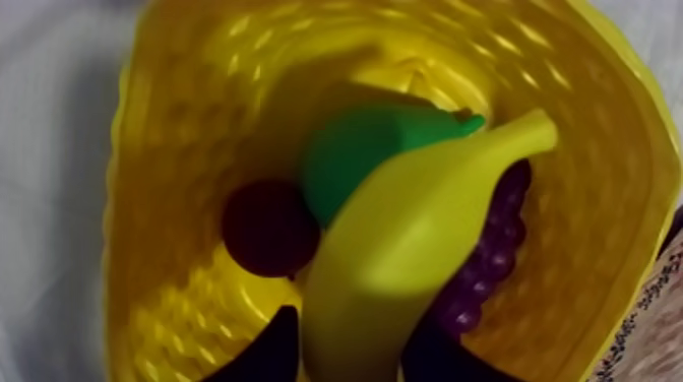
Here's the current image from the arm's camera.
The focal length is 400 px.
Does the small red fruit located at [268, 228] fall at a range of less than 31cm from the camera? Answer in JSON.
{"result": true}
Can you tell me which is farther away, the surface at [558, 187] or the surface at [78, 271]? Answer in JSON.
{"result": "surface at [78, 271]"}
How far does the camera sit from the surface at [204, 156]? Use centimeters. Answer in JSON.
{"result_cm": 15}
